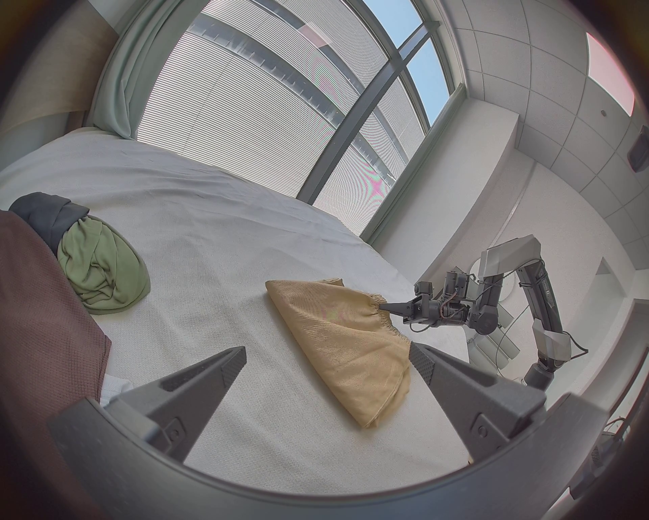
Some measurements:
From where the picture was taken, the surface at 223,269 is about 26.4 centimeters away.
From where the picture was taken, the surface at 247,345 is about 18.8 centimeters away.
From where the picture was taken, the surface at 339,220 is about 167.0 centimeters away.
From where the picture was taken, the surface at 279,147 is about 110.1 centimeters away.
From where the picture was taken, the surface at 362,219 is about 201.1 centimeters away.
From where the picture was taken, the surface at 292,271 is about 39.1 centimeters away.
